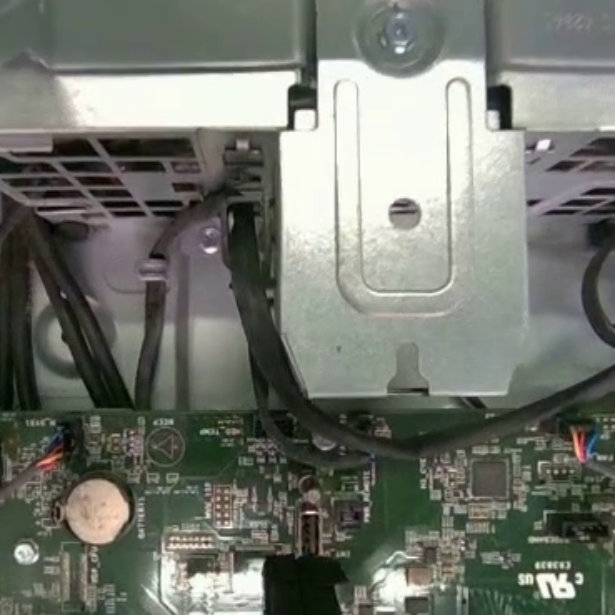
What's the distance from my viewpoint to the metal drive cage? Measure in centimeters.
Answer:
That's 12.9 centimeters.
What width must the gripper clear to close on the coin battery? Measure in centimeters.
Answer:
The coin battery: about 2.0 centimeters.
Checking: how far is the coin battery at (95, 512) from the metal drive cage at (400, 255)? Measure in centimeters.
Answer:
Best guess: 12.8 centimeters.
